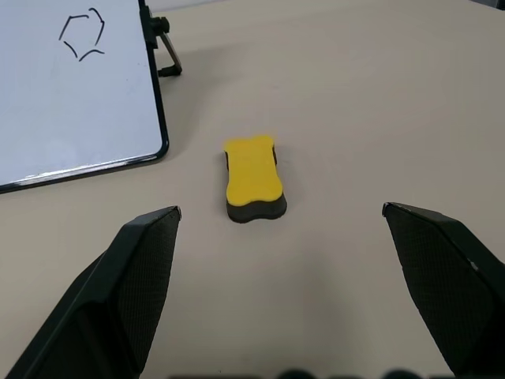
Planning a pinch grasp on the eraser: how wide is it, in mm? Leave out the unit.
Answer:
31
